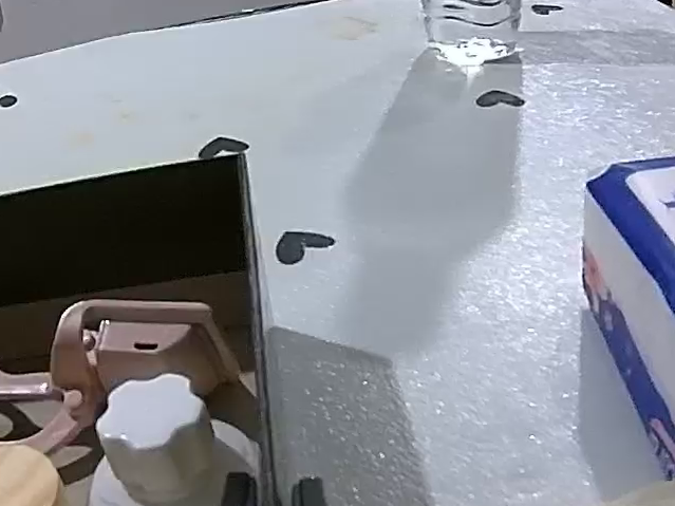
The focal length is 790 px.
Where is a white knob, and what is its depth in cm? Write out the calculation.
Pixel: (154, 427)
Edge pixels: (137, 381), (181, 499)
Size in the image = sqrt((181 - 137)^2 + (499 - 381)^2) = 126 px
Actual size ≈ 3.3 cm
Distance from the camera = focal length * actual size / size in the image = 790 * 3.3 / 126 = 20.7 cm
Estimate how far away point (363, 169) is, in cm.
36.9
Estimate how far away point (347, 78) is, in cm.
46.6
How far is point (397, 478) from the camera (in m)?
0.216
